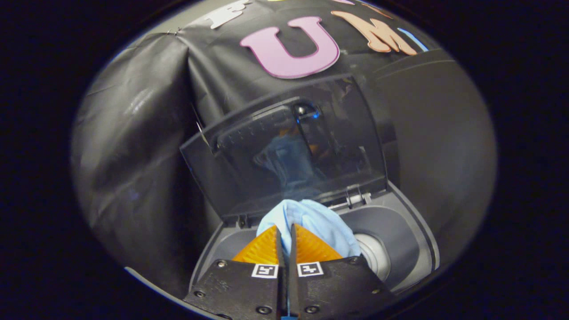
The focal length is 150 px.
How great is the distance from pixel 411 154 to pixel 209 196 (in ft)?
1.986

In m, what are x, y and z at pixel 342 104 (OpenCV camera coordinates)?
(0.081, -0.105, 0.188)

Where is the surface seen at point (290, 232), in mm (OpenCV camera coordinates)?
(2, 68, 118)

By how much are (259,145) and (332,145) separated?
11.4 cm

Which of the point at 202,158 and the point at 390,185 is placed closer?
the point at 390,185

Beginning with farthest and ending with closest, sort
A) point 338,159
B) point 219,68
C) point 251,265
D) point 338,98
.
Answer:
1. point 219,68
2. point 338,159
3. point 338,98
4. point 251,265

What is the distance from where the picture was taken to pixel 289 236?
0.110 metres

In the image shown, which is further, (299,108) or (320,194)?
(320,194)

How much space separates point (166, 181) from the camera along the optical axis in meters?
0.267

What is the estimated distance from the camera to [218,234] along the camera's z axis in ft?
0.862

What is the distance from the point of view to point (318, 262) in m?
0.063

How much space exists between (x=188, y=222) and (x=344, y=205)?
1.257 ft

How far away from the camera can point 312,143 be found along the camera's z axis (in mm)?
219

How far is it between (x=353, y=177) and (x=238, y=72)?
0.492m

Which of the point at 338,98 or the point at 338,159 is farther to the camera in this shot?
the point at 338,159

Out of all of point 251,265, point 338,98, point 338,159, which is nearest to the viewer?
point 251,265

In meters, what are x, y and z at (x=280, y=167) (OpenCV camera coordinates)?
(-0.012, 0.004, 0.242)

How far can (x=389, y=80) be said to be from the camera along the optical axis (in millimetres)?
307

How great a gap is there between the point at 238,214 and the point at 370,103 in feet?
1.659

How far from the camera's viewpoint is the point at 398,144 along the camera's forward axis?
0.387m

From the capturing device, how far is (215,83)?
0.376 m

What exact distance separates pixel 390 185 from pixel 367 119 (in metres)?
0.129

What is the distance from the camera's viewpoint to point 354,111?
0.624 feet
